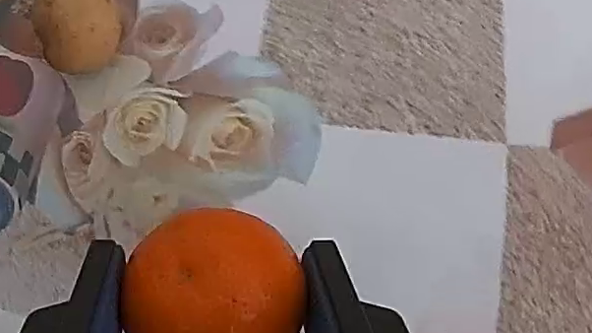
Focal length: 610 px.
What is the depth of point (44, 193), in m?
0.15
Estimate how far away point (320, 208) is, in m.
0.14
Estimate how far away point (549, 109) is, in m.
0.14
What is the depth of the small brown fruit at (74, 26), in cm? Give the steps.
Real size: about 2.2 cm
Endpoints: (39, 41), (117, 9)
Apparent size = sqrt((117 - 39)^2 + (41 - 9)^2) = 84 px
Distance from the camera = focal length * real size / apparent size = 610 * 2.2 / 84 = 16.0 cm
